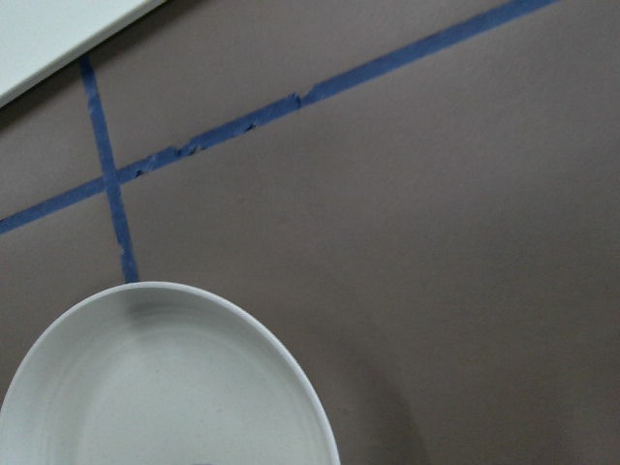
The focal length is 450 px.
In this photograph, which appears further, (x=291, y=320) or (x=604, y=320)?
(x=291, y=320)

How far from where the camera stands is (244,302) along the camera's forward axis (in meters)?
0.250

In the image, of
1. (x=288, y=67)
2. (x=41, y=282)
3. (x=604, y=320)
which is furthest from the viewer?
(x=41, y=282)

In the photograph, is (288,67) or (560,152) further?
(288,67)

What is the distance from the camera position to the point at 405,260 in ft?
0.751

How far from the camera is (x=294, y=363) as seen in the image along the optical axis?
0.725 ft

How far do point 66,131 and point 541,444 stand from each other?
326mm

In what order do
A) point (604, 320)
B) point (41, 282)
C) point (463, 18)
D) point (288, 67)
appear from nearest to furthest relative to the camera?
1. point (604, 320)
2. point (463, 18)
3. point (288, 67)
4. point (41, 282)

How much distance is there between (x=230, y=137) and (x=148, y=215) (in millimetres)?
69

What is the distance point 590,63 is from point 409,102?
0.086 meters

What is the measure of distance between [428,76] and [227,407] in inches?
8.14

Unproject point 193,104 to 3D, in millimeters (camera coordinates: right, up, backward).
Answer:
(-71, 77, -271)

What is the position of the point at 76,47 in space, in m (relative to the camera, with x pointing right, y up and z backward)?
(-0.152, 0.118, -0.289)

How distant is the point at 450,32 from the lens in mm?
234

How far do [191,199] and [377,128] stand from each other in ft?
0.378

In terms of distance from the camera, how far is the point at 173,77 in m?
0.277

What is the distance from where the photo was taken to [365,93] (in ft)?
0.799

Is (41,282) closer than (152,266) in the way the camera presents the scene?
No

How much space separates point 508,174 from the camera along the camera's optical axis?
220 mm

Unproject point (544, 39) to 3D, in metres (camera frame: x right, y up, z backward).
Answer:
(0.116, 0.095, -0.221)

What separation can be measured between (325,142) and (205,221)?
0.083m

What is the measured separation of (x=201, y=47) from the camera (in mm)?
274

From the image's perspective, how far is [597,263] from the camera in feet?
0.675
